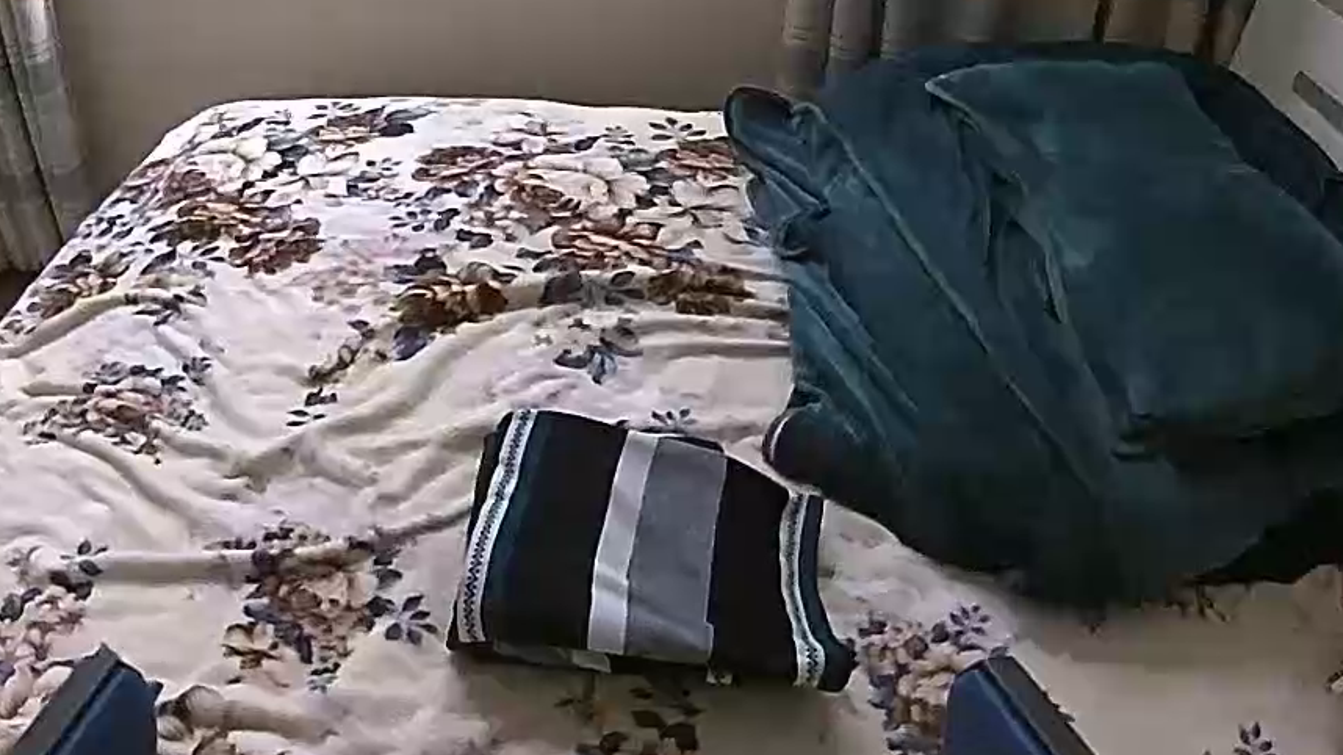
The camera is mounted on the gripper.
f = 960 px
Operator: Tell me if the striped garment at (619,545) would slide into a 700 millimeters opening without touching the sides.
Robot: yes
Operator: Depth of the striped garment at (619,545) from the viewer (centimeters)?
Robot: about 86.3 centimeters
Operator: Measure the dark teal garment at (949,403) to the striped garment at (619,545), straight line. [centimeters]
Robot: about 40.9 centimeters
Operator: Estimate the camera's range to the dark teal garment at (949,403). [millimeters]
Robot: about 975 millimeters
